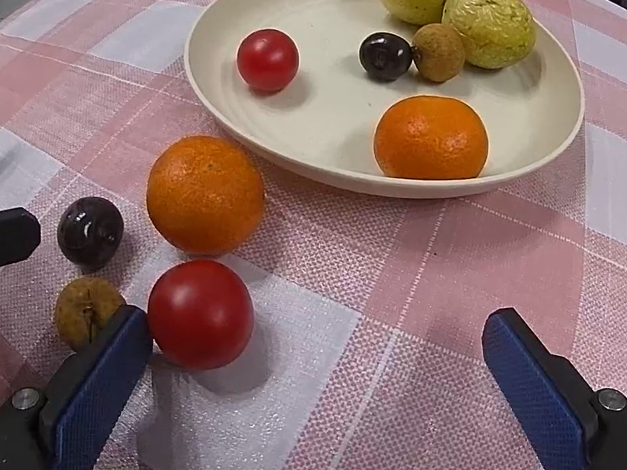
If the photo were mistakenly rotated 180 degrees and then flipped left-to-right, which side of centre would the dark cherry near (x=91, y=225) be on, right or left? left
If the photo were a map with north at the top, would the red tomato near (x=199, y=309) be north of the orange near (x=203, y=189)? no
